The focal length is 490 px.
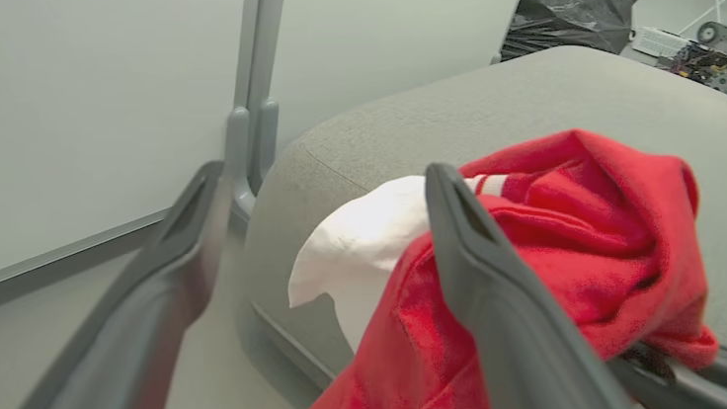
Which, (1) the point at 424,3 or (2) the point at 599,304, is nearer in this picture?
(2) the point at 599,304

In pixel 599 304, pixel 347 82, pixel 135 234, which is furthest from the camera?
pixel 347 82

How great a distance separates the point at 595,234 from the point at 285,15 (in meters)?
0.73

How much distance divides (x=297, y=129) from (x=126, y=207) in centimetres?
36.1

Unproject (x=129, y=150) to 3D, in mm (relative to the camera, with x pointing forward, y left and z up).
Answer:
(657, 333, 76)

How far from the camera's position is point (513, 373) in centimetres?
7.1

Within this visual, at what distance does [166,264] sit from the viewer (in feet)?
0.26

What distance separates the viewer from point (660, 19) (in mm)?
3358

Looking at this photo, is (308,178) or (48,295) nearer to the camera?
(308,178)

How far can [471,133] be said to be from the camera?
571mm

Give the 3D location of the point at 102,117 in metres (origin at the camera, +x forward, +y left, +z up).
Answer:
(0.595, 0.343, 0.114)

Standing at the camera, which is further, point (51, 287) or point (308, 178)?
point (51, 287)

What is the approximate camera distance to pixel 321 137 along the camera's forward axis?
0.55 meters

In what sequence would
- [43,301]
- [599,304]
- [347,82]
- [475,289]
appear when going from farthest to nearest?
[347,82] → [43,301] → [599,304] → [475,289]

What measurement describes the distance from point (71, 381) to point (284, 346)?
0.58 meters

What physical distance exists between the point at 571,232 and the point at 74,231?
0.70 metres

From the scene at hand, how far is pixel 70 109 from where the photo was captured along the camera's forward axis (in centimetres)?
55.6

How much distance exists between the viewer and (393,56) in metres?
1.07

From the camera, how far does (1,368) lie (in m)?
0.57

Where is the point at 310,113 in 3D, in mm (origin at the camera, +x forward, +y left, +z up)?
(943, 104, 183)

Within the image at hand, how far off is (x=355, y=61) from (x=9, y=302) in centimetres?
72.7

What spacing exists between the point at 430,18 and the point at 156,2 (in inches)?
27.64

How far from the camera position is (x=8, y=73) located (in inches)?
18.73
